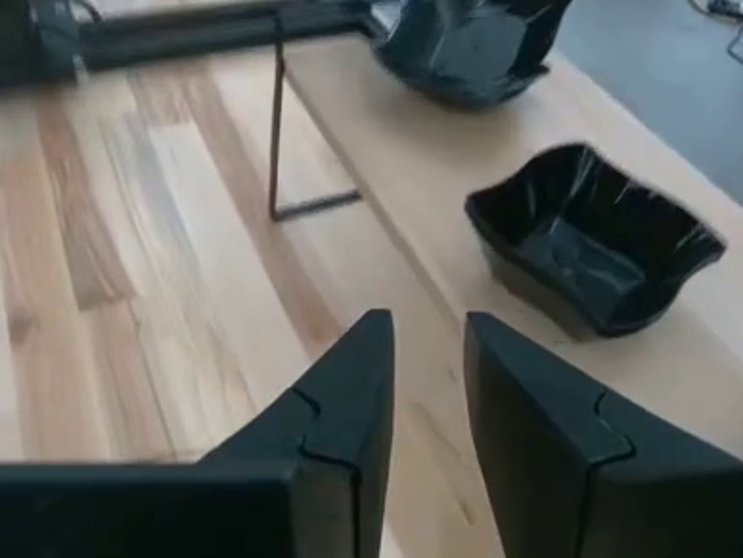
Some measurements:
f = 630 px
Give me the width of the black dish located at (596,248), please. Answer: 8.9 cm
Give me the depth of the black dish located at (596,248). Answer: 30.9 cm
